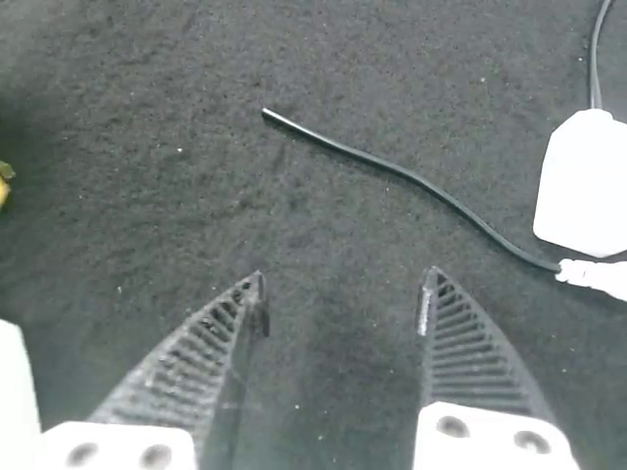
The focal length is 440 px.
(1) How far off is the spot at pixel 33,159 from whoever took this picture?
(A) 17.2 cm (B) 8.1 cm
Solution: (A) 17.2 cm
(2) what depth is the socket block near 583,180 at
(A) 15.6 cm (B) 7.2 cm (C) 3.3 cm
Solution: (A) 15.6 cm
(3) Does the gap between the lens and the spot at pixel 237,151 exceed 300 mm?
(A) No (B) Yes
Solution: (A) No
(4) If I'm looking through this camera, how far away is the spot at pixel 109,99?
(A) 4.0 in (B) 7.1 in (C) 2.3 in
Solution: (B) 7.1 in
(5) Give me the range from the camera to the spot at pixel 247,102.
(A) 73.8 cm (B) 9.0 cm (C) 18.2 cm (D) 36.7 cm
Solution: (C) 18.2 cm
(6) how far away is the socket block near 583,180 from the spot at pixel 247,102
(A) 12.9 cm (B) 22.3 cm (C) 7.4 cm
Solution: (A) 12.9 cm
